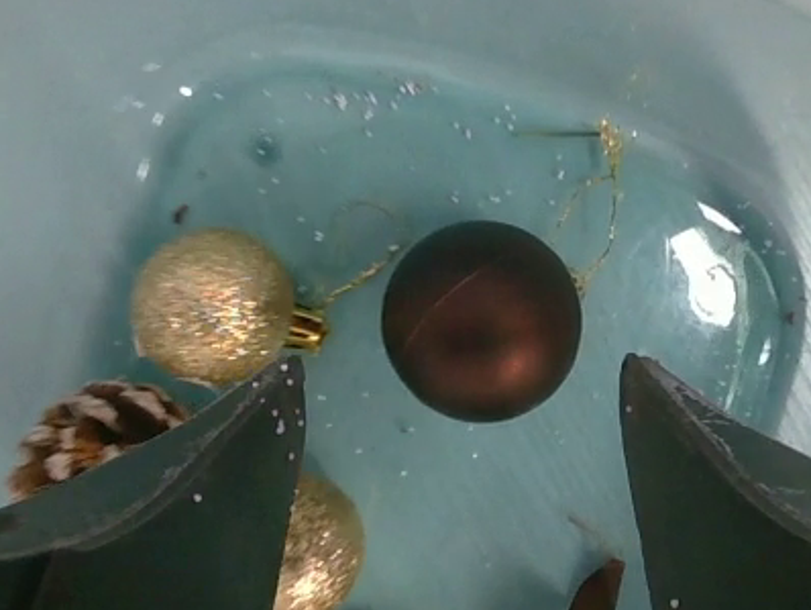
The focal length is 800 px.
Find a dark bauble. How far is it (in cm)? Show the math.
Position in the image: (479, 305)
Edges: (481, 221), (481, 421)
Size in pixels = 421 - 221 = 200 px
True size ≈ 4.5 cm
Distance from the camera = focal length · true size / size in pixels = 800 · 4.5 / 200 = 18.0 cm
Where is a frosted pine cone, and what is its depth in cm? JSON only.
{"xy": [104, 419], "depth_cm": 18.2}
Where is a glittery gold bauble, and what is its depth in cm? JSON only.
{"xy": [327, 531], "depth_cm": 19.0}
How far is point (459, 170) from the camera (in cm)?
21.4
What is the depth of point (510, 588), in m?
0.227
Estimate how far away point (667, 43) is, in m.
0.166
